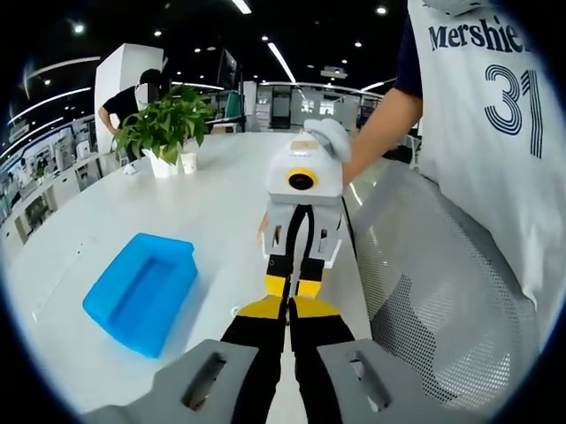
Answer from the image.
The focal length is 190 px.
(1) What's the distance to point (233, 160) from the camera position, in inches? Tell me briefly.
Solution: The depth is 30.6 in.
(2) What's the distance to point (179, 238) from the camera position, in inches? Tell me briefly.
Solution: The depth is 12.3 in.
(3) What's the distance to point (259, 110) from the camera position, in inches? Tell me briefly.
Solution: The depth is 196.7 in.
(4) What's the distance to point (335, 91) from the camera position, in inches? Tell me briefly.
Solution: The depth is 180.2 in.
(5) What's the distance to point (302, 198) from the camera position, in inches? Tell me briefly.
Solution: The depth is 7.2 in.
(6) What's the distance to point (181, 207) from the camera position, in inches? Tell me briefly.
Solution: The depth is 16.2 in.
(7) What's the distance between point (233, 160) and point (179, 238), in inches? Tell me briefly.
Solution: Straight line: 21.5 in.
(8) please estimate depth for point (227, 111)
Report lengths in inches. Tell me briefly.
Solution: 59.1 in or so.
